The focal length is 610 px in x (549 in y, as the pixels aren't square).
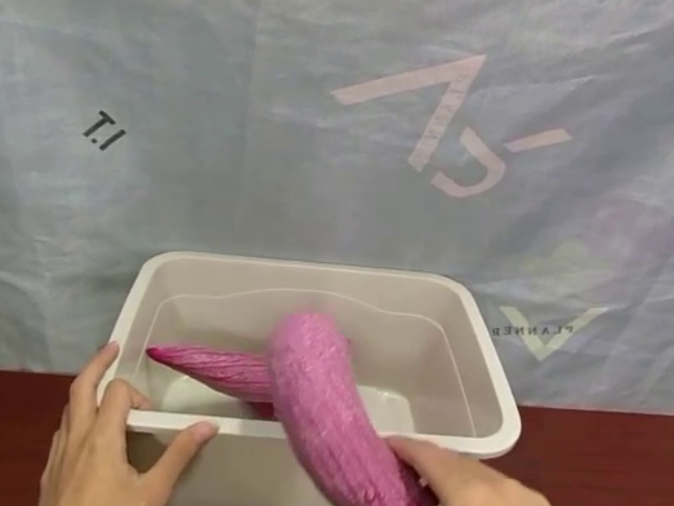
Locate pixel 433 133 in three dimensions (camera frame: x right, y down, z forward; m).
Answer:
(0.076, -0.106, 0.489)

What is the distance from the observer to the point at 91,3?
0.423 metres

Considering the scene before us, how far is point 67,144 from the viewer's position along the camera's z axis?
49.3 centimetres

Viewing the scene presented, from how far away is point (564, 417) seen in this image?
0.753 metres

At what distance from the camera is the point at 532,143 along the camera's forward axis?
0.501 metres

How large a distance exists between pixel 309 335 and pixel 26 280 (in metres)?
0.351

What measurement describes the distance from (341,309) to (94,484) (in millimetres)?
330

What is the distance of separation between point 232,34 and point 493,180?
258 mm

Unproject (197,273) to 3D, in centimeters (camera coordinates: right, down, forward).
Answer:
(-14.0, 2.2, 60.4)

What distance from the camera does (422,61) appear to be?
1.478 feet

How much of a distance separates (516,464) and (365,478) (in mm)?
384

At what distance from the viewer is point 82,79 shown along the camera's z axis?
470mm

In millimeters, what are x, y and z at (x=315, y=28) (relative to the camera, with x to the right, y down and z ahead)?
(-15, -175, 420)

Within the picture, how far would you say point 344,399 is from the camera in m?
0.357

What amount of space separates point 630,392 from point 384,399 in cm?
28.1

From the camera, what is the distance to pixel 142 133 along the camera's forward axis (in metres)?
0.503

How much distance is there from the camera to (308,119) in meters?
0.481
